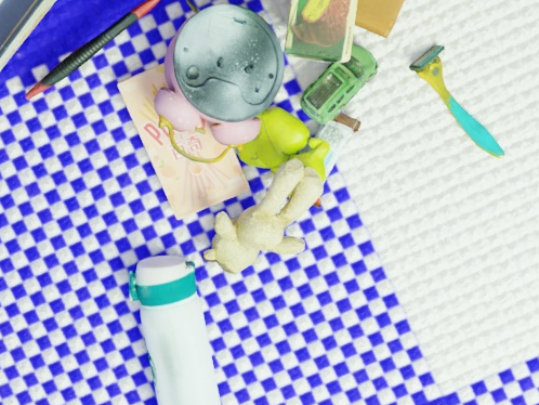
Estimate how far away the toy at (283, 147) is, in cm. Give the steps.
Opposite edges: (236, 148), (325, 164)
Actual size across the line of sight ≈ 9.3 cm
Size in the image = √((325 − 236)² + (164 − 148)²) = 90 px
Focal length ≈ 990 px
Depth = focal length × actual size ÷ size in the image = 990 × 9.3 ÷ 90 = 102.3 cm
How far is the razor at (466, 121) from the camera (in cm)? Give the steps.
Opposite edges: (420, 55), (504, 152)
Actual size across the line of sight ≈ 13.1 cm
Size in the image = √((504 − 420)² + (152 − 55)²) = 128 px
Depth = focal length × actual size ÷ size in the image = 990 × 13.1 ÷ 128 = 101.3 cm
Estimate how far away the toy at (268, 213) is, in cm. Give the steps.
Opposite edges: (206, 260), (318, 174)
Actual size across the line of sight ≈ 14.2 cm
Size in the image = √((318 − 206)² + (260 − 174)²) = 141 px
Depth = focal length × actual size ÷ size in the image = 990 × 14.2 ÷ 141 = 99.7 cm
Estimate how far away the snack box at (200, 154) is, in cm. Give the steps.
Opposite edges: (153, 66), (215, 205)
Actual size across the line of sight ≈ 15.9 cm
Size in the image = √((215 − 153)² + (205 − 66)²) = 152 px
Depth = focal length × actual size ÷ size in the image = 990 × 15.9 ÷ 152 = 103.6 cm
